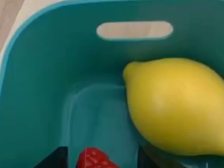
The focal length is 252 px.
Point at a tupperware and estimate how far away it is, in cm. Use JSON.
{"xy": [24, 74], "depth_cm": 11.5}
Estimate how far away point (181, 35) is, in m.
0.111
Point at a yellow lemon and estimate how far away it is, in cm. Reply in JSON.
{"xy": [182, 107], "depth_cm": 10.3}
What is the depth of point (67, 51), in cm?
12.7
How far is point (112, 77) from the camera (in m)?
0.147
